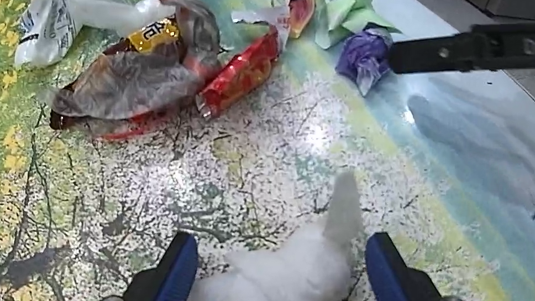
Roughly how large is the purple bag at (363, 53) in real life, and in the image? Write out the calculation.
Actual size: about 3.5 cm
Edges: (346, 38), (385, 73)
Size in pixels = sqrt((385 - 346)^2 + (73 - 38)^2) = 52 px
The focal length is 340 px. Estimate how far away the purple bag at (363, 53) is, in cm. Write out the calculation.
Depth = focal length * actual size / size in pixels = 340 * 3.5 / 52 = 22.9 cm
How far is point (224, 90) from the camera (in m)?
0.163
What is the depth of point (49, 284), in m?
0.109
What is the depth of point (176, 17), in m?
0.174
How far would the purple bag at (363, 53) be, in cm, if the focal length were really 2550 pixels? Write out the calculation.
Depth = focal length * actual size / size in pixels = 2550 * 3.5 / 52 = 171.6 cm
